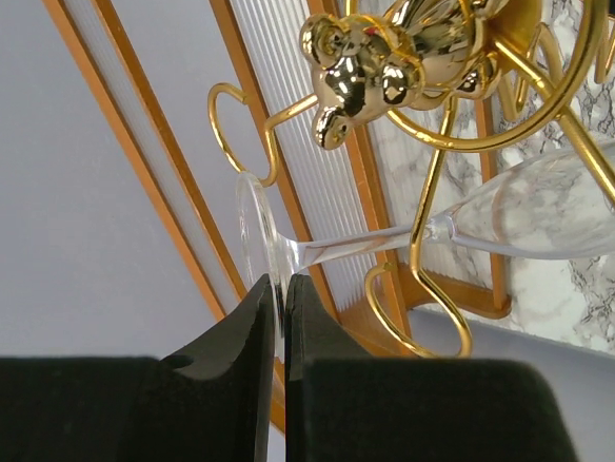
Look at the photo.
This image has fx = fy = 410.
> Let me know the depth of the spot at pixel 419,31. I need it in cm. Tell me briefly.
The spot at pixel 419,31 sits 9.2 centimetres from the camera.
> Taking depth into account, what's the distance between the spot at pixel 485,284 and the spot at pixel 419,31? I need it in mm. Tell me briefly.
The spot at pixel 485,284 and the spot at pixel 419,31 are 512 millimetres apart.
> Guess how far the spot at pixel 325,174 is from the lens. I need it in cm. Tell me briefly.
In this image, the depth of the spot at pixel 325,174 is roughly 49.2 centimetres.
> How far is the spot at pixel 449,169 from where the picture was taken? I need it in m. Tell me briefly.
The camera sees the spot at pixel 449,169 at a depth of 0.489 metres.
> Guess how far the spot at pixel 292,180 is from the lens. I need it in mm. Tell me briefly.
The spot at pixel 292,180 has a depth from the camera of 464 millimetres.
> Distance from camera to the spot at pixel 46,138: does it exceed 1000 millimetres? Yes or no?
No
